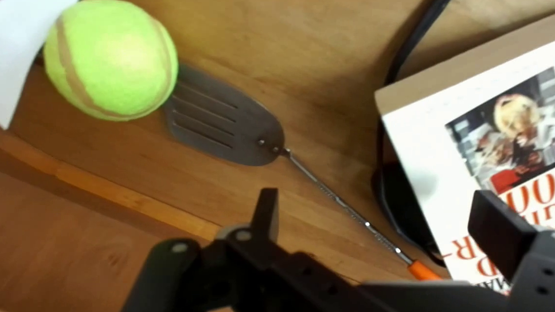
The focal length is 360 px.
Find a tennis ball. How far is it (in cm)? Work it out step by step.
Position in the image: (109, 50)
Endpoints: (76, 107), (146, 12)
Size in the image = √((146 - 76)² + (107 - 12)²) = 118 px
Actual size ≈ 5.8 cm
Depth = focal length · actual size / size in the image = 360 · 5.8 / 118 = 17.7 cm
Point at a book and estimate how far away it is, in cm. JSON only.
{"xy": [499, 118], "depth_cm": 16.0}
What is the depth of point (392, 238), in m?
0.291
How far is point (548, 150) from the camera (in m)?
0.170
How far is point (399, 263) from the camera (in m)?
0.313
